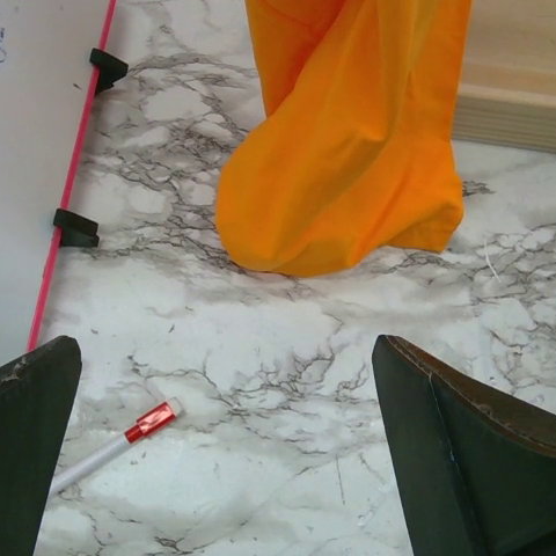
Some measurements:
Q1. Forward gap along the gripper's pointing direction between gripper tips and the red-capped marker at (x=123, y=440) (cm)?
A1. roughly 5.1 cm

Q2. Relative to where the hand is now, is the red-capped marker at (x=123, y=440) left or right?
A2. left

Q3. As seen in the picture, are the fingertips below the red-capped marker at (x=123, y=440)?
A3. no

